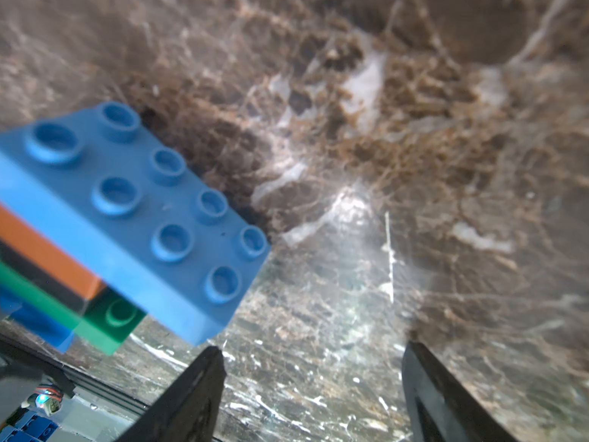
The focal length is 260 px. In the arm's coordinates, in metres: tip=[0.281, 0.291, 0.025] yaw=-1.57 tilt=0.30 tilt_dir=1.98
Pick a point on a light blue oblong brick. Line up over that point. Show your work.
Light blue oblong brick: pixel (120, 214)
Going straight down, the gripper lands at: (326, 322)
Error right in the image ≈ -0.045 m
Error up in the image ≈ 0.060 m
Image right, in the arm's axes = (cos(yaw), sin(yaw)) = (cos(-1.57), sin(-1.57)) = (0.001, -1.000)
Image up, in the arm's axes = (-sin(yaw), cos(yaw)) = (1.000, 0.001)
Move = error right × image right + error up × image up = -0.045 × (0.001, -1.000) + 0.060 × (1.000, 0.001) = (0.060, 0.045) m
Target = tip + move = (0.281, 0.291) + (0.060, 0.045) = (0.341, 0.336) m
Length of the move = √(0.060² + 0.045²) = 0.075 m
Lined up before moving (within 0.02 m)? 0.075 ≥ 0.02, so no
